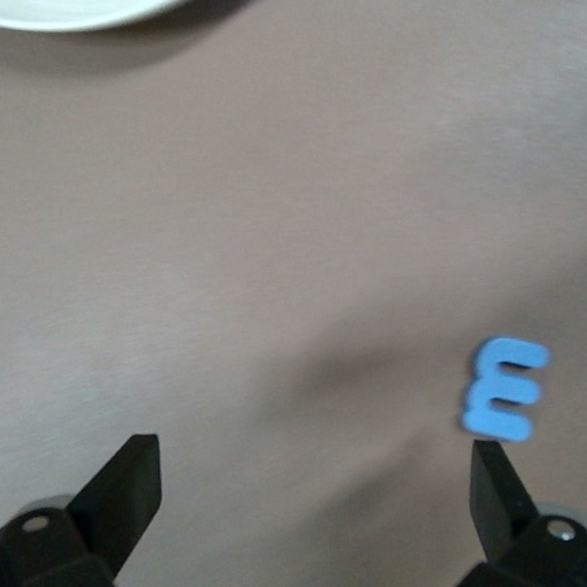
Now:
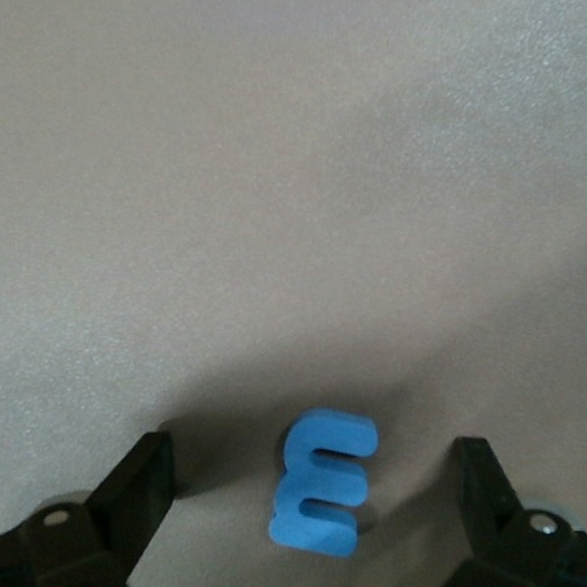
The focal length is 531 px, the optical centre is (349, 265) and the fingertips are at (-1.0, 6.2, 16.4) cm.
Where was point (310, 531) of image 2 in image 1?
[494, 422]
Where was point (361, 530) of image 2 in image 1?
[534, 420]
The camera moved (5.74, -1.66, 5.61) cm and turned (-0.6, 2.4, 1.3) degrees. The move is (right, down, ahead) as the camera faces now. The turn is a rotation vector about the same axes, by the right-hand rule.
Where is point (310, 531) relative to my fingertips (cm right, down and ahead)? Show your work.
Same point in image 1: (494, 422)
Lens distortion: small
Without the rotation = (494, 422) rotated by (0.6, -2.4, -1.3) degrees = (473, 411)
Shift in x = 473 − 310 = 163 px
Pixels from centre = 473 − 349 = 124 px
Depth = (focal length × move right − pixels from centre × move ahead) ÷ shift = (531 × 5.74 − 124 × 5.61) ÷ 163 = (3047.94 − 695.64) ÷ 163 = 2352.3 ÷ 163 = 14.4 cm
Right of the camera = (x − centre x) × depth ÷ focal length = (310 − 349) × 14.4 ÷ 531 = -1.1 cm
Down from the camera = (y − centre y) × depth ÷ focal length = (531 − 265) × 14.4 ÷ 531 = 7.2 cm
From the fingertips = (right, down, depth) − fingertips = (-1.1, 7.2, 14.4) − (-1.0, 6.2, 16.4) = (-0.1, 1.0, -2.0) cm
Between the fingers? yes
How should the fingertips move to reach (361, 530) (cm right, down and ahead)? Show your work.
Same point in image 1: (534, 420)
Lens distortion: small
Without the rotation = (534, 420) rotated by (0.6, -2.4, -1.3) degrees = (512, 408)
Shift in x = 512 − 361 = 151 px
Pixels from centre = 512 − 349 = 163 px
Depth = (focal length × move right − pixels from centre × move ahead) ÷ shift = (531 × 5.74 − 163 × 5.61) ÷ 151 = (3047.94 − 914.43) ÷ 151 = 2133.51 ÷ 151 = 14.1 cm
Right of the camera = (x − centre x) × depth ÷ focal length = (361 − 349) × 14.1 ÷ 531 = 0.3 cm
Down from the camera = (y − centre y) × depth ÷ focal length = (530 − 265) × 14.1 ÷ 531 = 7.0 cm
From the fingertips = (right, down, depth) − fingertips = (0.3, 7.0, 14.1) − (-1.0, 6.2, 16.4) = (1.3, 0.8, -2.3) cm
Between the fingers? yes
